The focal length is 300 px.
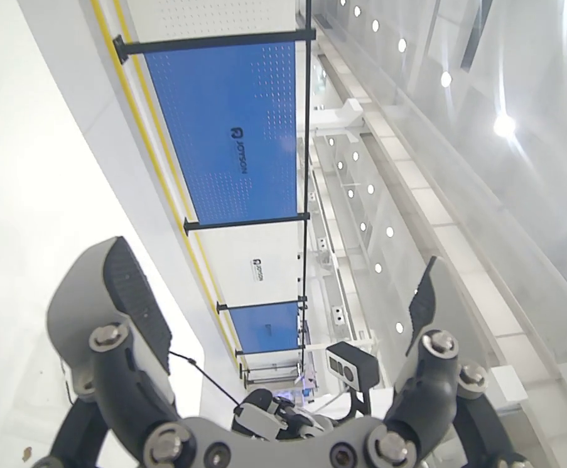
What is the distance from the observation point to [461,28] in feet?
13.768

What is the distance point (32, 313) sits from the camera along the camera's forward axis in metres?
0.289

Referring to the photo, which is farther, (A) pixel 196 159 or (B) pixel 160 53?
(A) pixel 196 159

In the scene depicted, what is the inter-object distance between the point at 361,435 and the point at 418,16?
6.398 metres

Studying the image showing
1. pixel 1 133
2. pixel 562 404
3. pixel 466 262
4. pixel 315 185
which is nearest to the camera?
pixel 1 133

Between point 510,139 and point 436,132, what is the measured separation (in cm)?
129.7

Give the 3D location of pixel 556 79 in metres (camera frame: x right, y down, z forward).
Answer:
(2.991, -1.704, 3.142)

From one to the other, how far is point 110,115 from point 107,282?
1960 mm

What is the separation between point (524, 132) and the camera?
3.607 m

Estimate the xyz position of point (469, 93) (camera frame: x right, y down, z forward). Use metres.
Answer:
(2.664, -2.009, 4.289)

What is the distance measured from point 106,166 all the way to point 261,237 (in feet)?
5.273

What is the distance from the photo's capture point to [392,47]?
5.774 metres

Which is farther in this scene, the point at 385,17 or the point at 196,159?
the point at 385,17

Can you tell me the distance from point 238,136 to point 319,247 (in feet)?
14.215

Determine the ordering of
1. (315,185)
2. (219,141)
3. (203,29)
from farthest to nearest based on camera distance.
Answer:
1. (315,185)
2. (219,141)
3. (203,29)

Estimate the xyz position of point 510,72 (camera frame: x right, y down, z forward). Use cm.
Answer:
(281.4, -201.5, 365.7)

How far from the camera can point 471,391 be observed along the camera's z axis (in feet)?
0.250

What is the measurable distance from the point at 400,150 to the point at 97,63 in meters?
5.249

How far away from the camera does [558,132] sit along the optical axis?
3218 mm

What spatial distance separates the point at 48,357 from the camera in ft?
0.989

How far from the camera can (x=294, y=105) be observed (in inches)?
82.56

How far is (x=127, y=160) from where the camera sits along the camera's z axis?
6.030 ft
